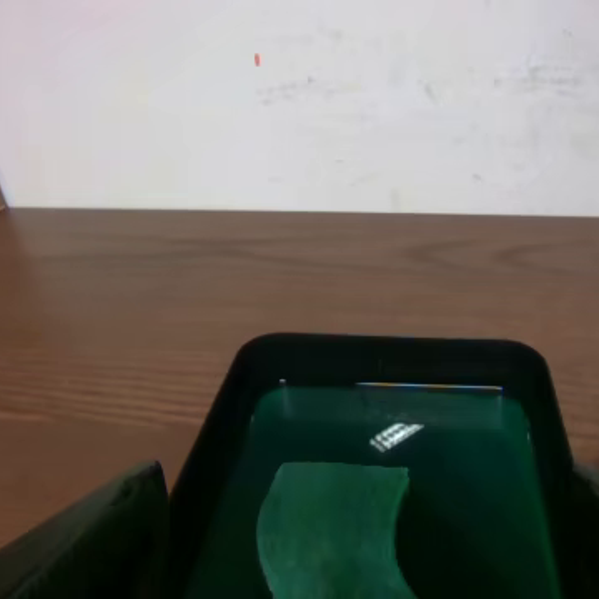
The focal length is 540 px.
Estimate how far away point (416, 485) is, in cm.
29.5
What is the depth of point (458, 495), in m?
0.289
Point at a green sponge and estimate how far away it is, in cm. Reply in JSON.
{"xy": [333, 501], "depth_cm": 27.8}
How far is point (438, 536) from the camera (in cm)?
26.8
